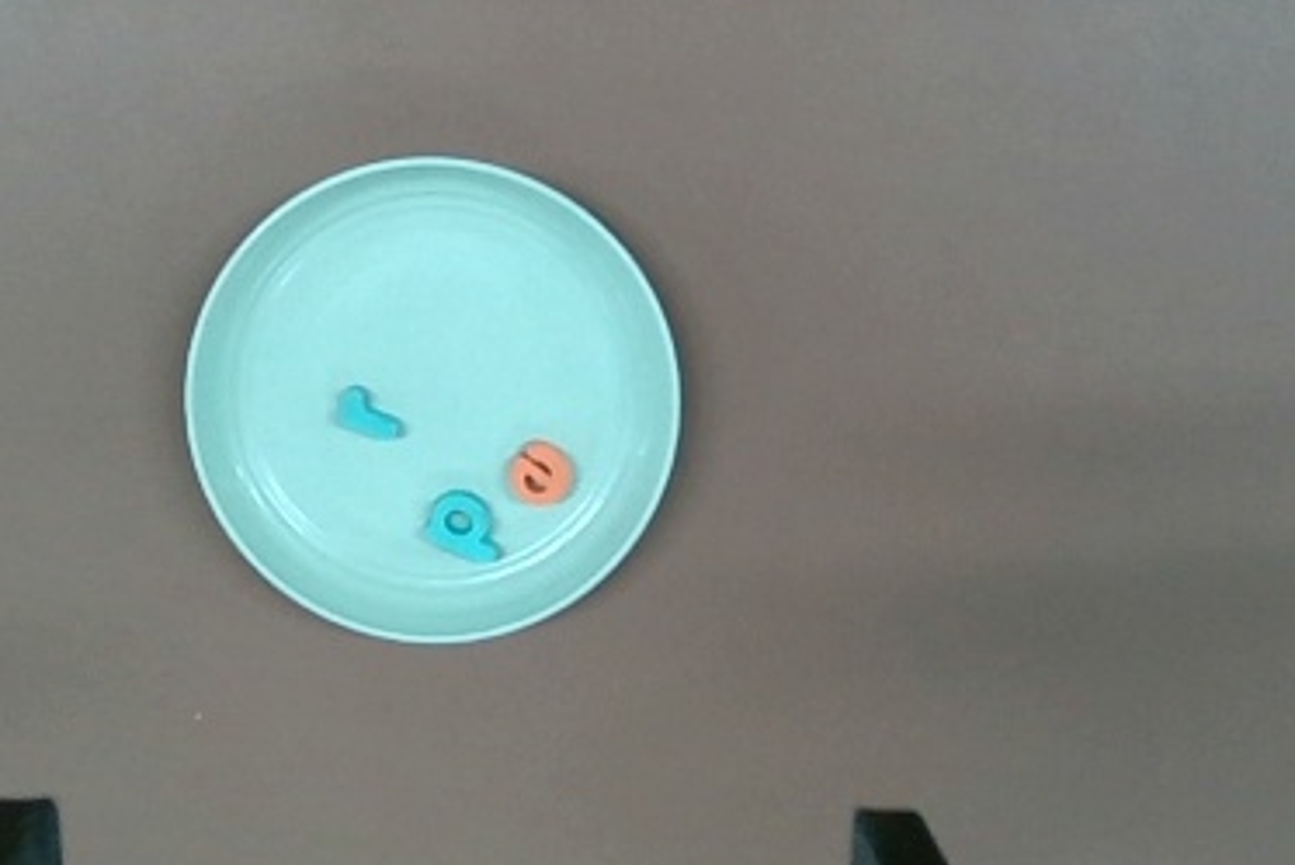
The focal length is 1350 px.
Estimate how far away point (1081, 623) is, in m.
0.58
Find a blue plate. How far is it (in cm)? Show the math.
Pixel: (428, 317)
Opposite edges: (259, 226), (605, 573)
Apparent size = √((605 - 259)² + (573 - 226)²) = 490 px
Real size ≈ 19.9 cm
Distance = focal length · real size / apparent size = 1350 · 19.9 / 490 = 54.8 cm
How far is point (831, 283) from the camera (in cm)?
55.7
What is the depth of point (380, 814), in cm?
59.5
